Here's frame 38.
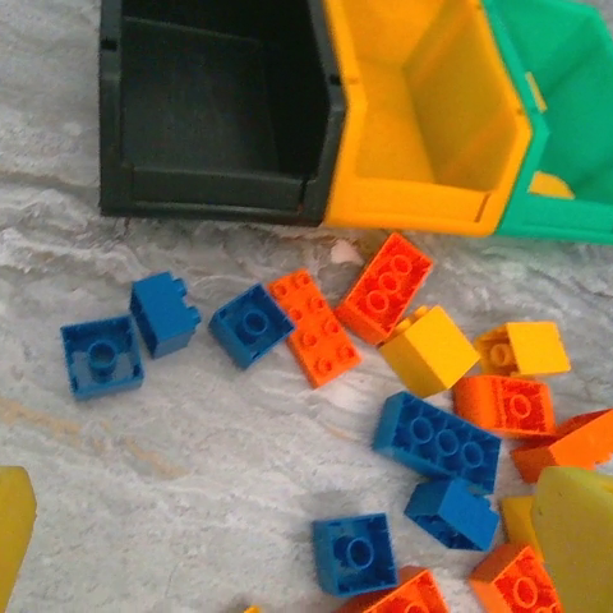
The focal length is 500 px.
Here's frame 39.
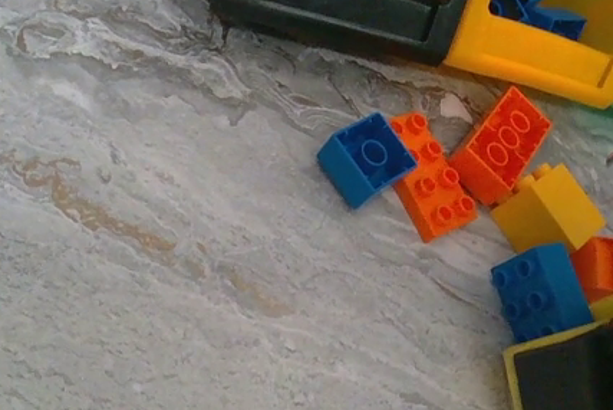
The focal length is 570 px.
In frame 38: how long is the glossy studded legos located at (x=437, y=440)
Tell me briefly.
Roughly 68 millimeters.
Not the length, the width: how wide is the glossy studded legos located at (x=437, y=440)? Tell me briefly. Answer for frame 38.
Best guess: 36 millimeters.
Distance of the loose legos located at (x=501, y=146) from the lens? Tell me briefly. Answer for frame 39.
Somewhere near 291 millimeters.
